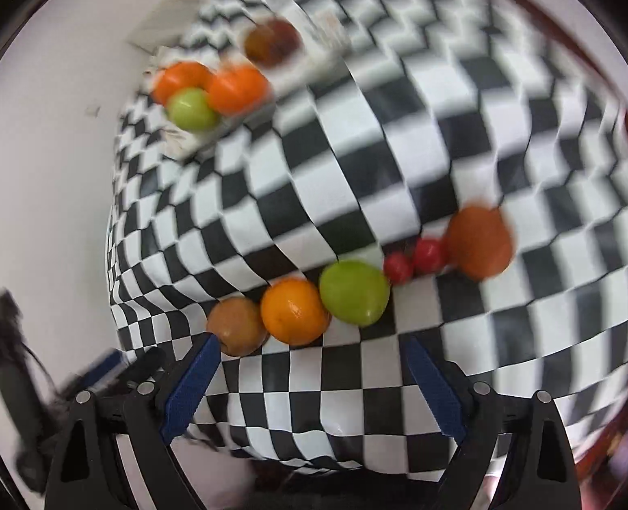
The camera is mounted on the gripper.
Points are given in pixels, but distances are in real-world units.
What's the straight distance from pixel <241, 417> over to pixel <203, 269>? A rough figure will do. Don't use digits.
seven inches
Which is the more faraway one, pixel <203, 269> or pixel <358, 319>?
pixel <203, 269>
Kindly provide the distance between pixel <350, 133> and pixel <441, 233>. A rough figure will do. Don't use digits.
four inches
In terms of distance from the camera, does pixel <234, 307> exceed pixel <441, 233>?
yes
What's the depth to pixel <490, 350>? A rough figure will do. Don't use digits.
five inches
